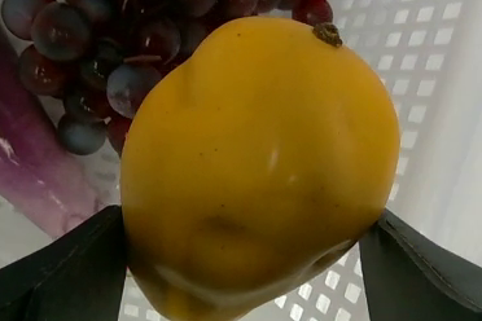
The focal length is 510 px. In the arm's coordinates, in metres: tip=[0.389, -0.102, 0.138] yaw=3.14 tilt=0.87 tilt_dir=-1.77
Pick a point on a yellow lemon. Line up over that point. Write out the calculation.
Yellow lemon: at (259, 154)
Going straight down, the gripper lands at: (243, 218)
Error right in the image ≈ -0.007 m, after correcting for the viewing angle (in raw pixels, the point is right of the landing spot)
Error up in the image ≈ 0.020 m
Image right, in the arm's axes = (cos(yaw), sin(yaw)) = (cos(3.14), sin(3.14)) = (-1.000, 0.002)
Image up, in the arm's axes = (-sin(yaw), cos(yaw)) = (-0.002, -1.000)
Move = error right * image right + error up * image up = -0.007 * (-1.000, 0.002) + 0.020 * (-0.002, -1.000) = (0.007, -0.020) m
Target = tip + move = (0.389, -0.102) + (0.007, -0.020) = (0.396, -0.122) m
Distance to move = sqrt(0.007^2 + (-0.020)^2) = 0.021 m
Already lined up (within 0.02 m)? 0.021 >= 0.02, so no
